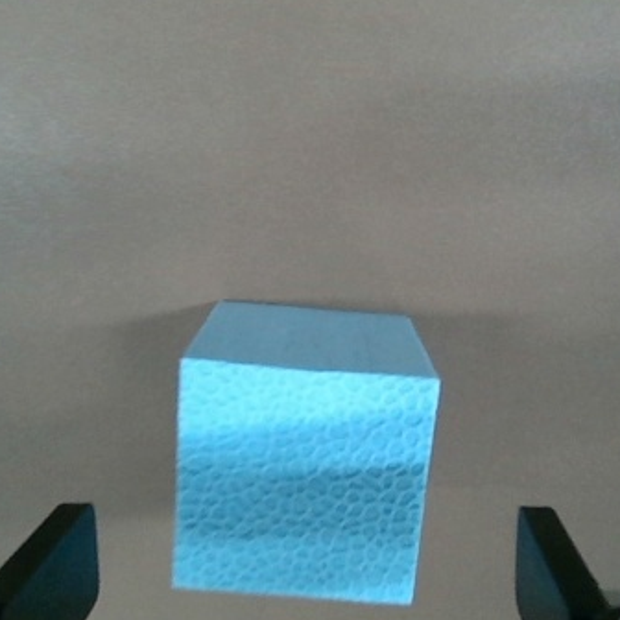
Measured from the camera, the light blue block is 6.5 inches away.
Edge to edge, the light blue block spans 2.3 inches.
